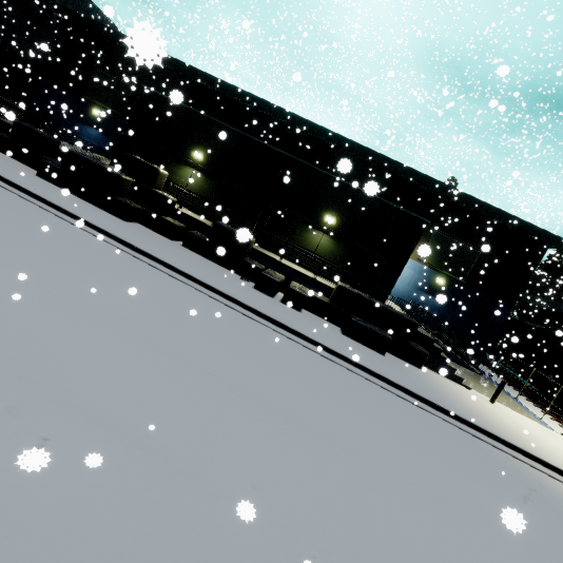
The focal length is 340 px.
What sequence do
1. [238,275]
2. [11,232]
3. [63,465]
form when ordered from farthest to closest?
[238,275] → [11,232] → [63,465]

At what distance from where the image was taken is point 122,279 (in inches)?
375

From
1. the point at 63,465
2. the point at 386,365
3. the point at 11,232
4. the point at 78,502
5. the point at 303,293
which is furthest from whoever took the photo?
the point at 303,293

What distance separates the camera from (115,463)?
13.6ft

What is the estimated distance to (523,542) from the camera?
6.83 m

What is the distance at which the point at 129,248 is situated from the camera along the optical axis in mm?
12378

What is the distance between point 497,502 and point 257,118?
83.9ft

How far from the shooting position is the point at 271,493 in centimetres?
489

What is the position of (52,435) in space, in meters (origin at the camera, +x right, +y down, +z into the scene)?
(-2.72, 1.82, 4.11)

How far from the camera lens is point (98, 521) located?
137 inches

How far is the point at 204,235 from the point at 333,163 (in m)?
13.3

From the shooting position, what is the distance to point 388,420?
921 cm

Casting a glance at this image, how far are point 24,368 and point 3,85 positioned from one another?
3949 cm

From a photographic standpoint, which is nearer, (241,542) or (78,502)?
(78,502)

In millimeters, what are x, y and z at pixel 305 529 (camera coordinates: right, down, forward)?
(311, 3235, 4606)

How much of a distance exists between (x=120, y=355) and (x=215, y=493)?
302 centimetres

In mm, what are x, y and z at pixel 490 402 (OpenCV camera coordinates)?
(9608, 5492, 15842)

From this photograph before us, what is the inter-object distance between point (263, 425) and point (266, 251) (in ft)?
40.0

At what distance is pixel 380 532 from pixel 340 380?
5.14m

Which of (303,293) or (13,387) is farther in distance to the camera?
(303,293)

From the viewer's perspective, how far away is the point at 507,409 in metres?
16.2

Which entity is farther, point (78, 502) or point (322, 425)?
point (322, 425)

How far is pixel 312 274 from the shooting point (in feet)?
58.1
